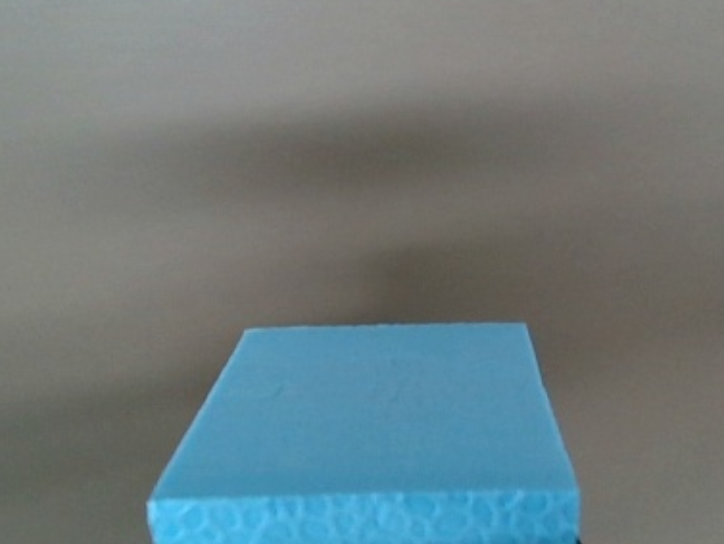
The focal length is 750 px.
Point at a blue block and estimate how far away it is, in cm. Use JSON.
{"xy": [362, 510], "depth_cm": 10.1}
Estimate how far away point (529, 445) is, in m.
0.113
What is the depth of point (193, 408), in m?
0.290
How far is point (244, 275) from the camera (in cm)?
27.8
